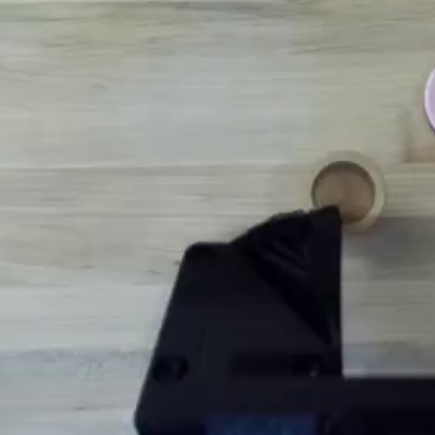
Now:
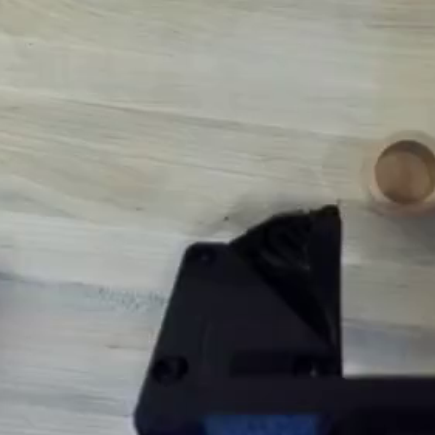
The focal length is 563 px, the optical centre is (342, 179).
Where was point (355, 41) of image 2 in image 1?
[280, 69]
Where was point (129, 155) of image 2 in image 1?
[71, 215]
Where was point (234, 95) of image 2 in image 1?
[168, 140]
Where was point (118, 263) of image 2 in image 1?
[74, 325]
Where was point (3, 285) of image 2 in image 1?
out of view
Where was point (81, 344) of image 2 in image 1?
[47, 411]
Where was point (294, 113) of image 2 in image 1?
[230, 149]
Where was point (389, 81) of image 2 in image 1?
[319, 104]
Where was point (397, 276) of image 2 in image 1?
[353, 294]
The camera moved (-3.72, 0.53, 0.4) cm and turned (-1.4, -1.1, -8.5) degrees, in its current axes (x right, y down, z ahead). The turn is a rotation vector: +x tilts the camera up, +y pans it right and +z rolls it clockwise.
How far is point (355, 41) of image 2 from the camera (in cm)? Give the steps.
Match in image 1: (280, 69)
Lens distortion: small
With the camera's turn undone = (280, 69) rotated by (1.4, 1.1, 8.5) degrees = (309, 48)
Disparity in x = 309 - 355 = -46 px
Pixels from centre = 309 - 342 = -33 px
Depth = (focal length · move right - pixels from centre · move ahead) / disparity = (563 · (-3.72) - (-33) · 0.4) / (-46) = (-2094.36 - (-13.2)) / (-46) = -2081.16 / (-46) = 45.2 cm
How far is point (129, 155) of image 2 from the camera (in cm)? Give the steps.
Match in image 1: (71, 215)
Lens distortion: small
With the camera's turn undone = (71, 215) rotated by (1.4, 1.1, 8.5) degrees = (83, 162)
Disparity in x = 83 - 129 = -46 px
Pixels from centre = 83 - 342 = -259 px
Depth = (focal length · move right - pixels from centre · move ahead) / disparity = (563 · (-3.72) - (-259) · 0.4) / (-46) = (-2094.36 - (-103.6)) / (-46) = -1990.76 / (-46) = 43.3 cm
